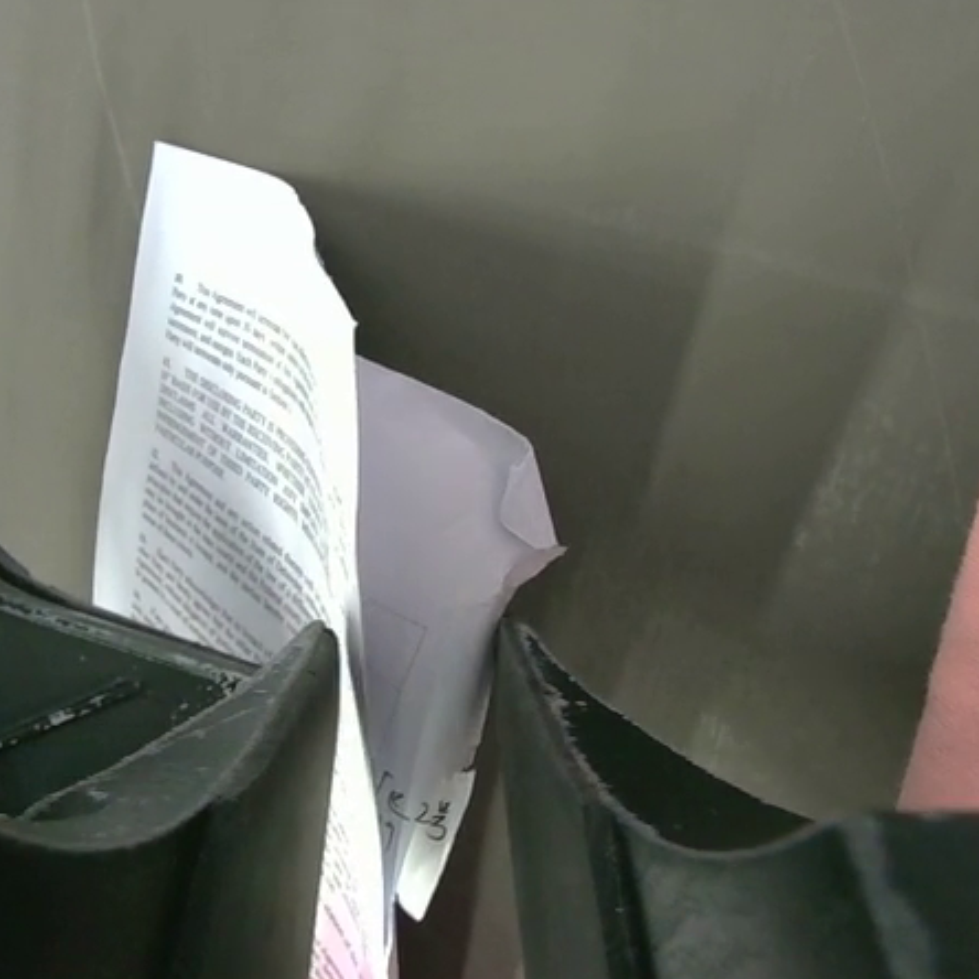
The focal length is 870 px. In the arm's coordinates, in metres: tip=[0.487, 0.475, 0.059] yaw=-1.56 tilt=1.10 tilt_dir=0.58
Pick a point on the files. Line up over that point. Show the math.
Files: pixel (230, 426)
Going straight down, the gripper lands at: (462, 632)
Offset right in the image ≈ -0.095 m
Offset up in the image ≈ 0.043 m
Image right, in the arm's axes = (cos(yaw), sin(yaw)) = (cos(-1.56), sin(-1.56)) = (0.011, -1.000)
Image up, in the arm's axes = (-sin(yaw), cos(yaw)) = (1.000, 0.011)
Move = offset right · image right + offset up · image up = -0.095 · (0.011, -1.000) + 0.043 · (1.000, 0.011) = (0.042, 0.095) m
Target = tip + move = (0.487, 0.475) + (0.042, 0.095) = (0.529, 0.570) m
Length of the move = √(0.042² + 0.095²) = 0.104 m
Lined up to begin with (within 0.02 m)? 0.104 ≥ 0.02, so no
